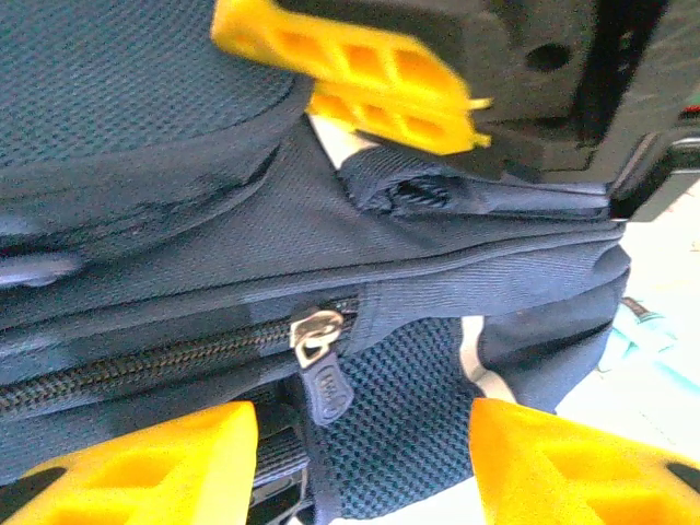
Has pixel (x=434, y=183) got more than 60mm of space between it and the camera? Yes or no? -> yes
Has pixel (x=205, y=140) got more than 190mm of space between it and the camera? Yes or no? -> no
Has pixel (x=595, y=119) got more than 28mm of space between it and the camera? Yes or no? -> yes
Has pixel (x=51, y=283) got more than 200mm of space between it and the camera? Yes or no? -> no
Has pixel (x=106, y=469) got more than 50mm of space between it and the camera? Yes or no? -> yes
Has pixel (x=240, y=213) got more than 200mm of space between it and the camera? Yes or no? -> no
